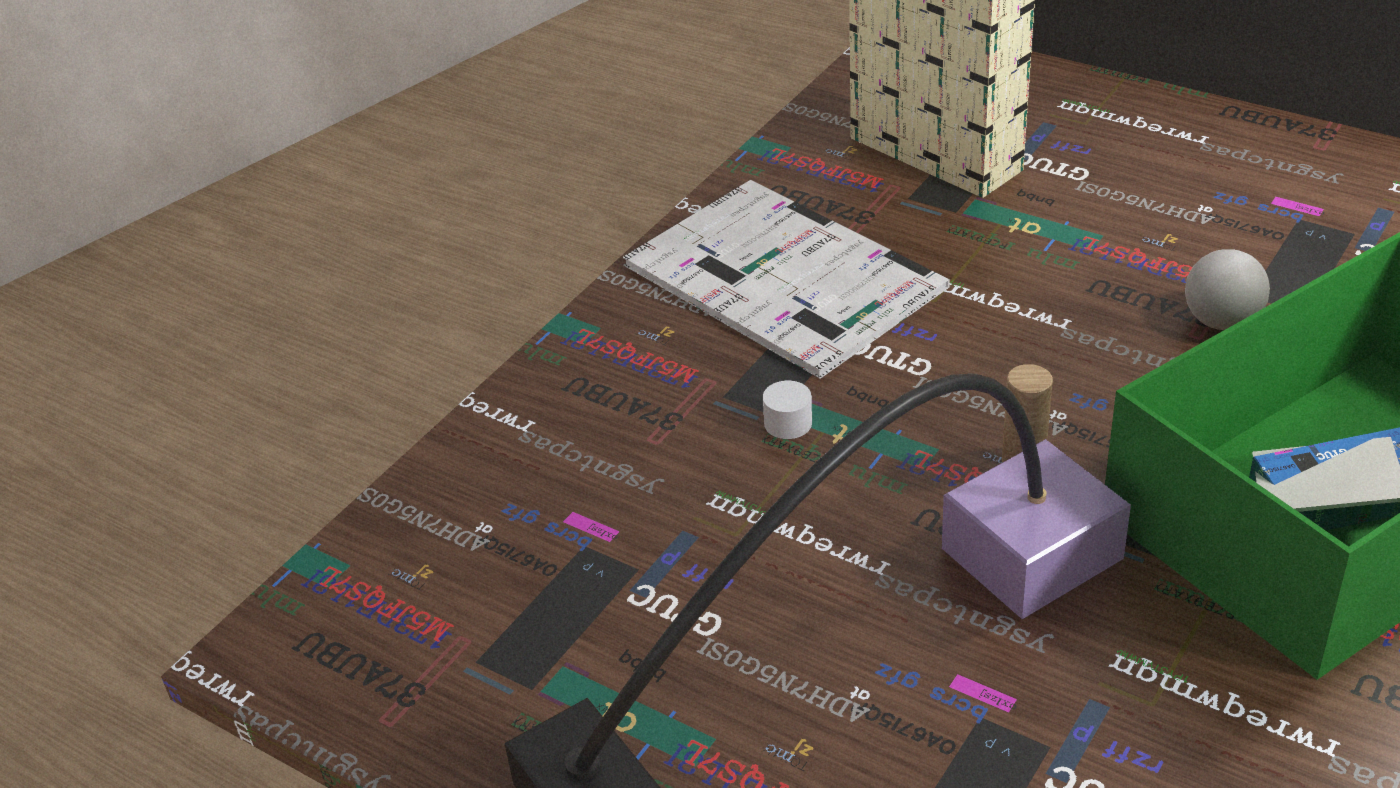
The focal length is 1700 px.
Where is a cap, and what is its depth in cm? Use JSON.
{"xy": [787, 409], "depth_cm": 133.2}
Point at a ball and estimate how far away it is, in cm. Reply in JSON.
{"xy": [1226, 288], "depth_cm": 137.1}
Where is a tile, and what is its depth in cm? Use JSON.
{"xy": [1342, 479], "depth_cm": 119.6}
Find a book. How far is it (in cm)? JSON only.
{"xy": [786, 276], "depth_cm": 149.7}
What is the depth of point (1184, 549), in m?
1.194
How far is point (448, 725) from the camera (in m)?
1.151
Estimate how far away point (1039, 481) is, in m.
1.177
